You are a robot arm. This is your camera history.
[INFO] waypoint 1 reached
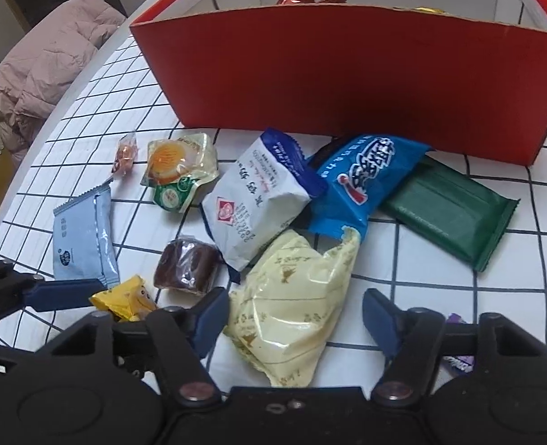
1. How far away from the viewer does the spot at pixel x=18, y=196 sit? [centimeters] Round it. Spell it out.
thirty-two centimetres
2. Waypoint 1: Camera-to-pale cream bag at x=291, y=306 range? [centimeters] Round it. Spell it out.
fifteen centimetres
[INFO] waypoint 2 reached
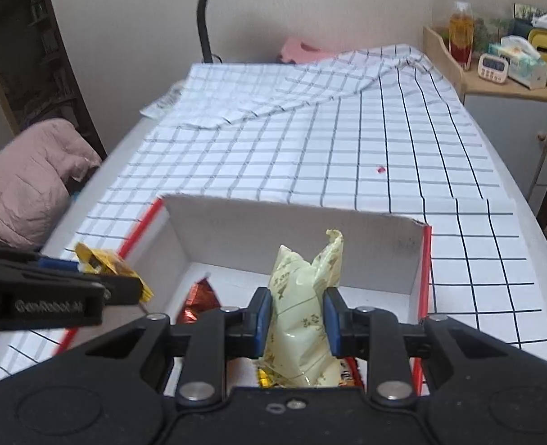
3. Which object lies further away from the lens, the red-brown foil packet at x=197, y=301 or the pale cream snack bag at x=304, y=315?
the red-brown foil packet
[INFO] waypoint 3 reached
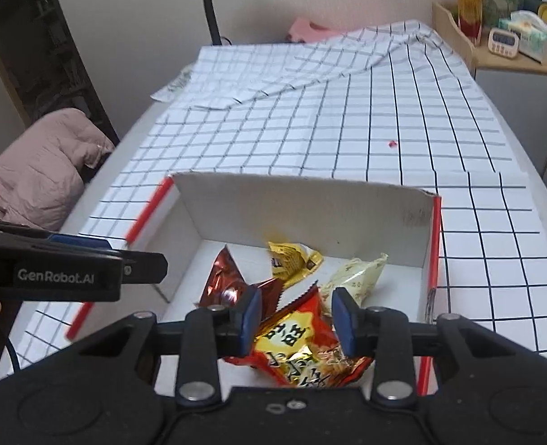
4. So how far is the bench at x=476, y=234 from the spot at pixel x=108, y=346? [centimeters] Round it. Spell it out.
thirty-nine centimetres
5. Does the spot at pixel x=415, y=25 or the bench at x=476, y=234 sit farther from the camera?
the spot at pixel x=415, y=25
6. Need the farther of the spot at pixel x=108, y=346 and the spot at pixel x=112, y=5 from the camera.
the spot at pixel x=112, y=5
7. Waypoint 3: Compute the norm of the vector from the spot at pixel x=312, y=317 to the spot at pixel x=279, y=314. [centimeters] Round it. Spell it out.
three centimetres
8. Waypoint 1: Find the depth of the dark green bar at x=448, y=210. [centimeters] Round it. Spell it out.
seventeen centimetres
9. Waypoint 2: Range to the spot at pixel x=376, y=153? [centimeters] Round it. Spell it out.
fifty-four centimetres
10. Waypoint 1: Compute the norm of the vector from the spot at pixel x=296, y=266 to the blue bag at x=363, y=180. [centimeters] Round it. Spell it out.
six centimetres
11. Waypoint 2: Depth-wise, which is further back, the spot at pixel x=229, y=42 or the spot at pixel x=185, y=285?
the spot at pixel x=229, y=42
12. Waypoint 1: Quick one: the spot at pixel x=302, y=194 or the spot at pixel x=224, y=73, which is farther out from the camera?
the spot at pixel x=224, y=73
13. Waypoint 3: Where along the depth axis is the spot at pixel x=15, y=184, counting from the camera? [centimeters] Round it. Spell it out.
eighty-eight centimetres
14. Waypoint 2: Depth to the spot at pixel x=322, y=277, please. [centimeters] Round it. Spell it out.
fourteen centimetres
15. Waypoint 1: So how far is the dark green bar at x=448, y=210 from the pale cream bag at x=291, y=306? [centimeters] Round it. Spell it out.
eleven centimetres
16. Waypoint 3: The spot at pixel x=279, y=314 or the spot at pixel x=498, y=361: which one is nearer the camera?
the spot at pixel x=498, y=361
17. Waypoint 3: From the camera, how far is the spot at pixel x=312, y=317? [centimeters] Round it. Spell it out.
twenty-seven centimetres
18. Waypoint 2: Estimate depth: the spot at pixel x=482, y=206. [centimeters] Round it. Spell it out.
forty-one centimetres
